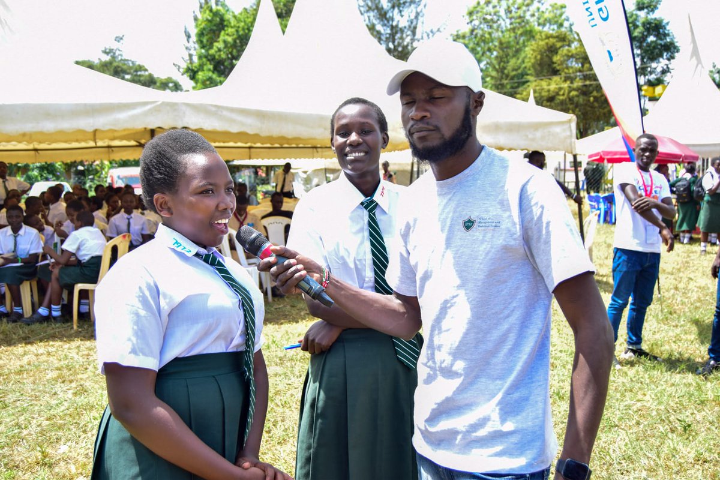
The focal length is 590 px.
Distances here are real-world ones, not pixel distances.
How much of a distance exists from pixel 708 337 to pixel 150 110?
719 cm

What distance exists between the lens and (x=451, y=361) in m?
1.71

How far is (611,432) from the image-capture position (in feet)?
14.0

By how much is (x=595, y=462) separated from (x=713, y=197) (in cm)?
1177

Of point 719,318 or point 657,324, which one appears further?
point 657,324

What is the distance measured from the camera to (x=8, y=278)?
777 cm

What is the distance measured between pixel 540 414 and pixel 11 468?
3644 mm

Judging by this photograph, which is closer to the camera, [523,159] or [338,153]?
[523,159]

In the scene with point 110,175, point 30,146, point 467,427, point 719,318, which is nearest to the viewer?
point 467,427

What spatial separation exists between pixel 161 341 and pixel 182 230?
37cm

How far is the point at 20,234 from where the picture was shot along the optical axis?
8.02m

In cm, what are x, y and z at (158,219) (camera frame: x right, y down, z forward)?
(-331, -34, 966)

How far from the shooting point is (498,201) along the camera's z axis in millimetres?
1653

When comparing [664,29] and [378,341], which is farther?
[664,29]

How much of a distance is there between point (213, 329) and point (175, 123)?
20.5 feet

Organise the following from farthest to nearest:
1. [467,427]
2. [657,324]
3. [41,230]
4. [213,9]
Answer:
1. [213,9]
2. [41,230]
3. [657,324]
4. [467,427]

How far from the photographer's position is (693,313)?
25.6ft

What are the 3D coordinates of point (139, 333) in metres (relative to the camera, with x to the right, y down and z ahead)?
(-0.61, 0.26, 1.64)

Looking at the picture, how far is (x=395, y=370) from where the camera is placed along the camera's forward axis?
2488 mm

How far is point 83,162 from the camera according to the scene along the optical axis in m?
32.8

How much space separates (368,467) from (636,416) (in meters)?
2.99

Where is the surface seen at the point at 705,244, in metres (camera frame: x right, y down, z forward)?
(8.19, 0.11, 13.94)

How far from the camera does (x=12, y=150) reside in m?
14.2
